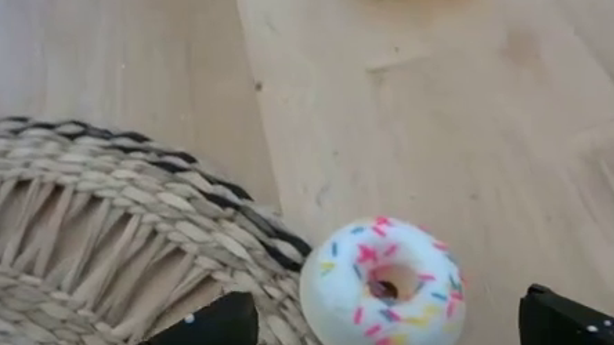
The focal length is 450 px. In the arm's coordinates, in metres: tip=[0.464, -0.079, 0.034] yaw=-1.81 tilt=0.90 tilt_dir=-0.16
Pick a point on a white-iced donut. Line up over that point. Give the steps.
White-iced donut: pixel (390, 329)
Going straight down, the gripper lands at: (391, 320)
Offset right in the image ≈ 0.000 m
Offset up in the image ≈ -0.002 m
Image right, in the arm's axes = (cos(yaw), sin(yaw)) = (cos(-1.81), sin(-1.81)) = (-0.237, -0.972)
Image up, in the arm's axes = (-sin(yaw), cos(yaw)) = (0.972, -0.237)
Move = offset right · image right + offset up · image up = 0.000 · (-0.237, -0.972) + (-0.002) · (0.972, -0.237) = (-0.002, 0.000) m
Target = tip + move = (0.464, -0.079) + (-0.002, 0.000) = (0.462, -0.079) m
Length of the move = √((-0.002)² + 0.000²) = 0.002 m
Lined up before the move (within 0.02 m)? 0.002 < 0.02, so yes
